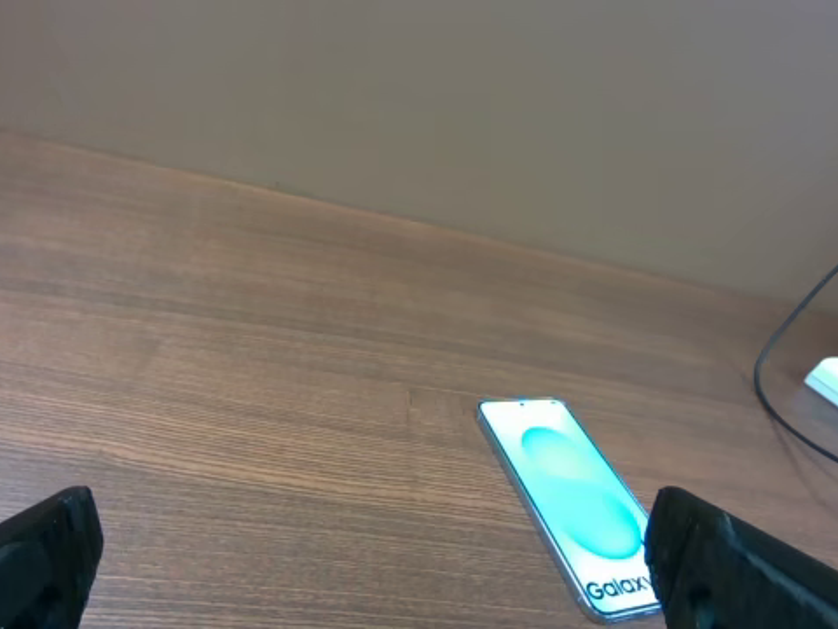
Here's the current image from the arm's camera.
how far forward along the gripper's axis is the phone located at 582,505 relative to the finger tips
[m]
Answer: The phone located at 582,505 lies ahead of the gripper tips, along the gripper axis, by 0.168 m.
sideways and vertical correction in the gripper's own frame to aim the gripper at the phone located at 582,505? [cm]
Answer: The alignment correction needed for the phone located at 582,505 in the gripper frame is 11.5 cm to the right and 16.3 cm down.
